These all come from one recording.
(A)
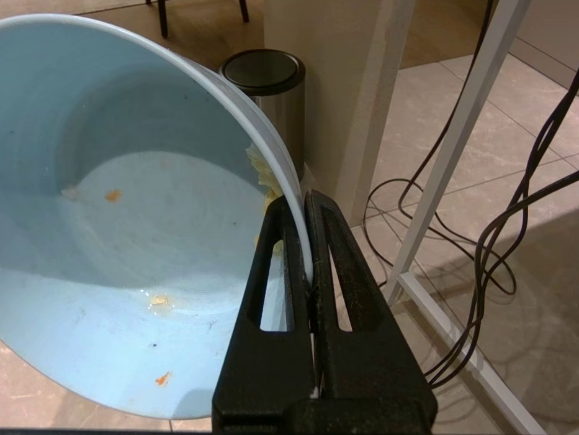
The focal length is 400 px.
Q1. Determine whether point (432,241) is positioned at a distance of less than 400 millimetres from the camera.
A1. Nope.

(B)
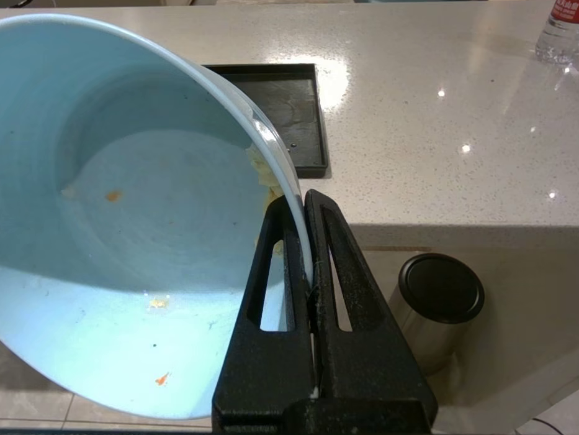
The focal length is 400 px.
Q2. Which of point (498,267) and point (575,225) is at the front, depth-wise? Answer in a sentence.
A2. Between point (498,267) and point (575,225), the one more in the foreground is point (575,225).

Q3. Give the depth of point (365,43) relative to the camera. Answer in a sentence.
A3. The estimated depth of point (365,43) from the camera is 706 millimetres.

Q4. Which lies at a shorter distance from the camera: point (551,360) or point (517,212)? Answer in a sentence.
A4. Looking at point (551,360) and point (517,212), the camera sits closer to point (517,212).

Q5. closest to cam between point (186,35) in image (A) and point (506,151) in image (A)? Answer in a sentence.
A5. Point (186,35) in image (A) and point (506,151) in image (A) differ in depth, and the closer of them is point (506,151) in image (A).

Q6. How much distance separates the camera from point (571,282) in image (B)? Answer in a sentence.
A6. The distance from the camera to point (571,282) in image (B) is 732 millimetres.

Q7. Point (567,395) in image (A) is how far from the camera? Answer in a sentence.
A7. The picture puts point (567,395) in image (A) at a depth of 773 millimetres.

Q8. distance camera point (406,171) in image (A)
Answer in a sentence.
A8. In camera coordinates, point (406,171) in image (A) has a depth of 1149 millimetres.

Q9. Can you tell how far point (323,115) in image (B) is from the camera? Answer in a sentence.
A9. The picture puts point (323,115) in image (B) at a depth of 539 millimetres.

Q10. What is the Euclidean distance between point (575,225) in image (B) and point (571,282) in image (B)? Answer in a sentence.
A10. Going straight from point (575,225) in image (B) to point (571,282) in image (B) covers 375 millimetres.

